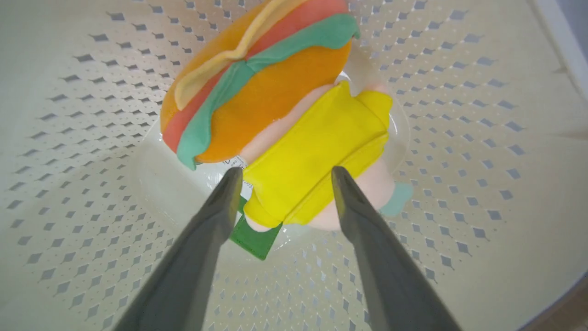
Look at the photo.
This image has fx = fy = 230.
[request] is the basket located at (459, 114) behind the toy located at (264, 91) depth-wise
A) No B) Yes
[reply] B
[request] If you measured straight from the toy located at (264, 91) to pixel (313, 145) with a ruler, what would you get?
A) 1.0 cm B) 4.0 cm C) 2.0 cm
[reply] B
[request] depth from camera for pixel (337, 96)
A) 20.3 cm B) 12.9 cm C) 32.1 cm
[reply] B
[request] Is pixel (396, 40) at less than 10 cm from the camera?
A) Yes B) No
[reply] B
